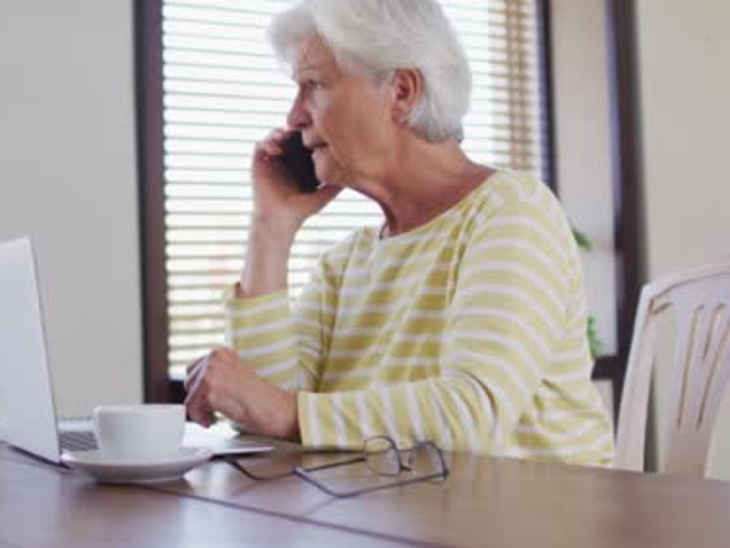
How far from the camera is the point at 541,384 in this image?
1553 mm

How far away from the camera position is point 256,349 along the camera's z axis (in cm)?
173

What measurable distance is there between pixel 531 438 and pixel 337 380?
1.06 ft

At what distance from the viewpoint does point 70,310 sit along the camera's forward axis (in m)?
2.79

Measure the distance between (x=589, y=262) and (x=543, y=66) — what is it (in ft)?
2.12

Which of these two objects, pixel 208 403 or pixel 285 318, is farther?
pixel 285 318

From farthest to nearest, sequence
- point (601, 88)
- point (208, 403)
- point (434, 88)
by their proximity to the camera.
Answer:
point (601, 88)
point (434, 88)
point (208, 403)

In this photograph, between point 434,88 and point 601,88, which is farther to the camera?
point 601,88

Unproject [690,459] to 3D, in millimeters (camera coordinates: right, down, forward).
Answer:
(413, 236, 1519)

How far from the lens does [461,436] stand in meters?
1.32

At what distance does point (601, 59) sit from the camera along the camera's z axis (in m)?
3.70

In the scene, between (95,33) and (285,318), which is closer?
(285,318)

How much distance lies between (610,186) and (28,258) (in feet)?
9.33

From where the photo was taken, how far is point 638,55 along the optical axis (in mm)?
3692

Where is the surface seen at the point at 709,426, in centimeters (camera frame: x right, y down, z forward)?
(43, 19, 151)

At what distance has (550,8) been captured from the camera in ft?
12.5

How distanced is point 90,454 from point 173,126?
6.62 ft

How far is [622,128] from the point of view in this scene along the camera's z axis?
3642 millimetres

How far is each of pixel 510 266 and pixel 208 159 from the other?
183 cm

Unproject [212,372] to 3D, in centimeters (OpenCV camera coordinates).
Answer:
(-17, 11, 135)

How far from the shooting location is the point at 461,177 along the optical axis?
1.72 meters

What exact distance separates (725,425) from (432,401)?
266 centimetres

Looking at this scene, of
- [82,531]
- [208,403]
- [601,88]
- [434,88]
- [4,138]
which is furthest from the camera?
[601,88]
